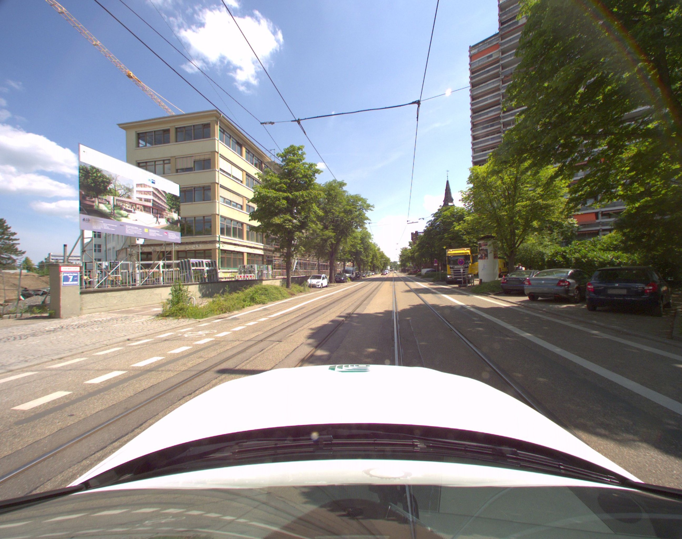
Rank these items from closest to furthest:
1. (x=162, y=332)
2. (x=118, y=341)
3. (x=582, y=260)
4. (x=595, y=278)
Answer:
(x=118, y=341)
(x=162, y=332)
(x=595, y=278)
(x=582, y=260)

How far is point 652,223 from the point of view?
11560 millimetres

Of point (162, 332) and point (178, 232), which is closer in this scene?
point (162, 332)

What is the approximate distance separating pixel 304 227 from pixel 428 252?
47.9 metres

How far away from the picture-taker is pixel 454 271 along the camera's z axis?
26.4 m

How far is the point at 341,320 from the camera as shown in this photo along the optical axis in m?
8.10

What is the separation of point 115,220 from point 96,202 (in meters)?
0.99

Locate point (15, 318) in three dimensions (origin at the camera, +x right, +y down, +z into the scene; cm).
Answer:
(-1218, 185, 941)

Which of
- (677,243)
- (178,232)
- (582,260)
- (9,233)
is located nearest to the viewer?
(677,243)

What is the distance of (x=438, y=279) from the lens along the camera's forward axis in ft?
113

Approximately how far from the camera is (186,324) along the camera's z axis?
28.9ft

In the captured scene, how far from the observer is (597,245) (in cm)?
1908

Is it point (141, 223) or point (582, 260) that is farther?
point (582, 260)

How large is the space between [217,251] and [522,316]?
3162cm

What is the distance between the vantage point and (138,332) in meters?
7.50

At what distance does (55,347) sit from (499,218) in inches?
901

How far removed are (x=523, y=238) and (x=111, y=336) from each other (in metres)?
23.5

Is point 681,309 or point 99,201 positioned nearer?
point 681,309

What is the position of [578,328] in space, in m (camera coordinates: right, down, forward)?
(6.01, 1.53, 6.57)

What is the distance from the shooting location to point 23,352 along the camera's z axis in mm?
5689

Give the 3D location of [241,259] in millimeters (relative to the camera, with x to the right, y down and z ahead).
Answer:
(-15012, -1145, 36831)

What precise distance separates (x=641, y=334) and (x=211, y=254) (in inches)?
1351

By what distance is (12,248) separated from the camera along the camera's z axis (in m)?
60.1
